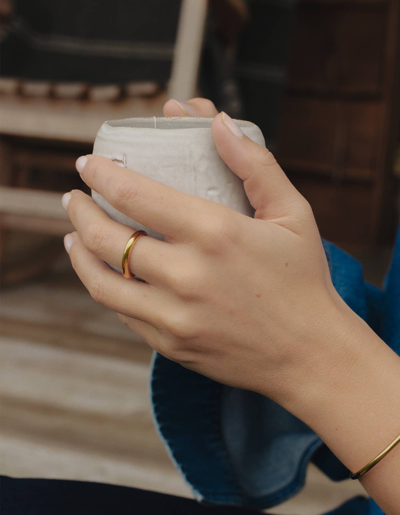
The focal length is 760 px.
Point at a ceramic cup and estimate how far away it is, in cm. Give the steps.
Pixel: (173, 159)
Opposite edges: (95, 145), (241, 180)
Apparent span = sqrt((241 - 95)**2 + (180 - 145)**2) = 150 px
True span ~ 7.0 cm
Distance = focal length * true span / apparent span = 760 * 7.0 / 150 = 35.5 cm
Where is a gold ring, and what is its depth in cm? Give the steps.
Pixel: (129, 252)
Opposite edges: (123, 276), (137, 231)
Apparent span = sqrt((137 - 123)**2 + (276 - 231)**2) = 47 px
True span ~ 2.2 cm
Distance = focal length * true span / apparent span = 760 * 2.2 / 47 = 35.6 cm
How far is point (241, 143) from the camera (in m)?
0.35
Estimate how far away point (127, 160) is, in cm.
35.6
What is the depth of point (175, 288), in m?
0.33
